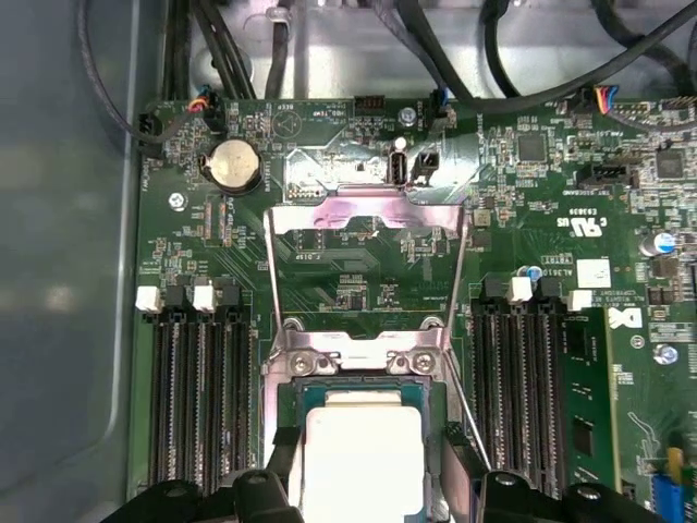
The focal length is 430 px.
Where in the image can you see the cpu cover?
[365,208]

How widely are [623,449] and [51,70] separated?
0.781ft

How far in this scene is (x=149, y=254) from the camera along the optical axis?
0.570ft

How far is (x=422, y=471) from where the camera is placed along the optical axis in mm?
156

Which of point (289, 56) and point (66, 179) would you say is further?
point (289, 56)

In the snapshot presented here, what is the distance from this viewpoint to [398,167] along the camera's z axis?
167mm

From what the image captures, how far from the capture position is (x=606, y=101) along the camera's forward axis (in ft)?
0.535

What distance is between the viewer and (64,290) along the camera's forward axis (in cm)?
13.3

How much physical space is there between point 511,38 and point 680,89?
0.250 feet

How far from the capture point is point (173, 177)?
177mm

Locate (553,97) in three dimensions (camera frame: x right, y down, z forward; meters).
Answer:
(0.085, -0.069, 0.175)

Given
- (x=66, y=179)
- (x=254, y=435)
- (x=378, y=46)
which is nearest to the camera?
(x=66, y=179)

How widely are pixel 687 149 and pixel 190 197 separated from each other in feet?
0.685

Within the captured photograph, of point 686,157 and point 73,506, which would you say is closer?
point 73,506

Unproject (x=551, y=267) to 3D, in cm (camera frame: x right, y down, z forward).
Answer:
(8.3, 0.1, 17.4)

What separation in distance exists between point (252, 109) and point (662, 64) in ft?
0.581

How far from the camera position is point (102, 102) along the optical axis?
154 millimetres

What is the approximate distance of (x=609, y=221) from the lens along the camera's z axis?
0.176 m
